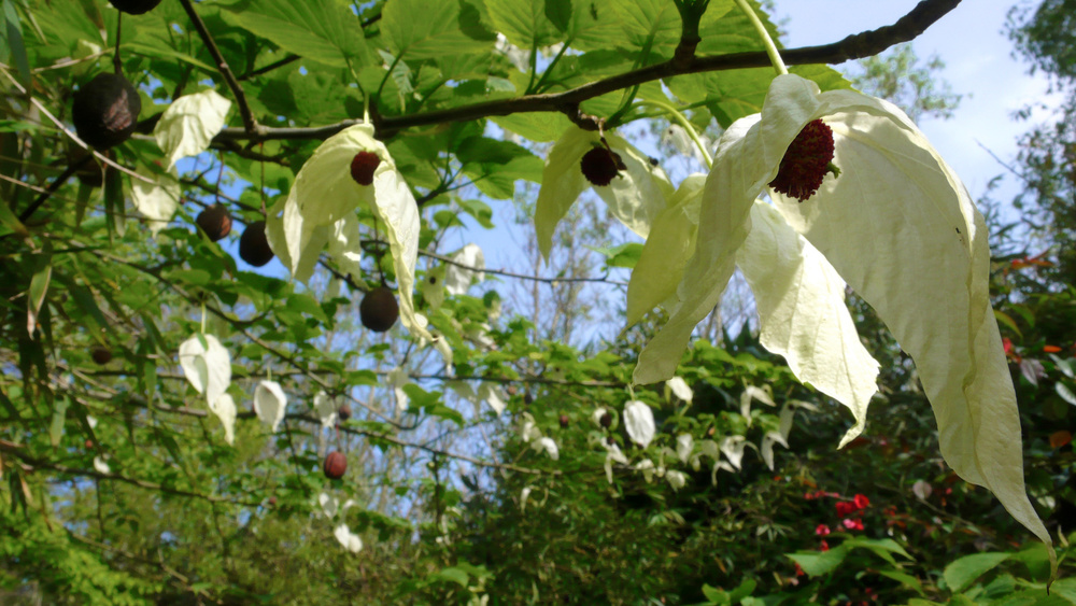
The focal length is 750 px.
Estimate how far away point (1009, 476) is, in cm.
16.4
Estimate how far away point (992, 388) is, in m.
0.169
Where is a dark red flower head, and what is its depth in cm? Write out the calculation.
Pixel: (806, 161)
Edges: (788, 195), (825, 124)
Size in the image = √((825 - 788)² + (195 - 124)²) = 80 px
Physical size ≈ 2.2 cm
Depth = focal length · physical size / size in the image = 750 · 2.2 / 80 = 20.6 cm
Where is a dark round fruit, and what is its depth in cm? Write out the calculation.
Pixel: (105, 111)
Edges: (91, 146), (119, 75)
Size in the image = √((119 - 91)² + (146 - 75)²) = 76 px
Physical size ≈ 3.7 cm
Depth = focal length · physical size / size in the image = 750 · 3.7 / 76 = 36.5 cm
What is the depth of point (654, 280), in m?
0.229
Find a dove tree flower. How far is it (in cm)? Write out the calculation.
Pixel: (860, 249)
Edges: (734, 123), (1047, 543)
Size in the image = √((1047 - 734)² + (543 - 123)²) = 524 px
Physical size ≈ 12.8 cm
Depth = focal length · physical size / size in the image = 750 · 12.8 / 524 = 18.3 cm
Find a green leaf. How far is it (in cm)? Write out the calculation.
Pixel: (38, 290)
Edges: (30, 336), (44, 254)
Size in the image = √((44 - 30)² + (336 - 254)²) = 83 px
Physical size ≈ 5.2 cm
Depth = focal length · physical size / size in the image = 750 · 5.2 / 83 = 47.0 cm
